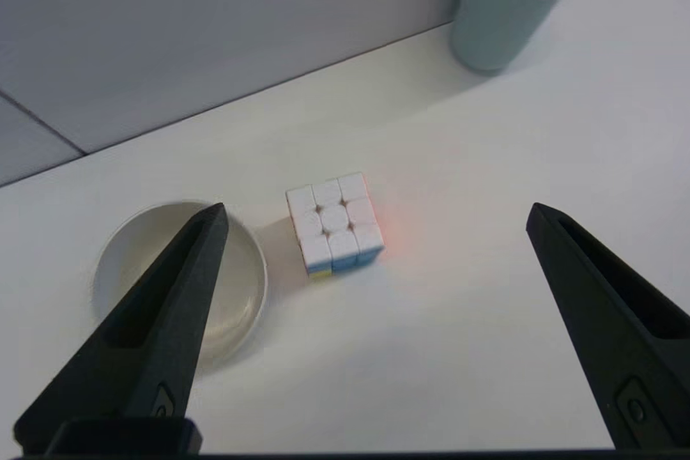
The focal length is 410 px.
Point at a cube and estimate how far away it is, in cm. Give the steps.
Pixel: (338, 234)
Opposite edges: (297, 236), (374, 213)
Size in pixels = √((374 - 297)² + (236 - 213)²) = 80 px
Physical size ≈ 5.6 cm
Depth = focal length · physical size / size in pixels = 410 · 5.6 / 80 = 28.7 cm
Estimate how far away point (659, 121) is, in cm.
38.5
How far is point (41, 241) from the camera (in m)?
0.339
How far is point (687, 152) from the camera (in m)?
0.377
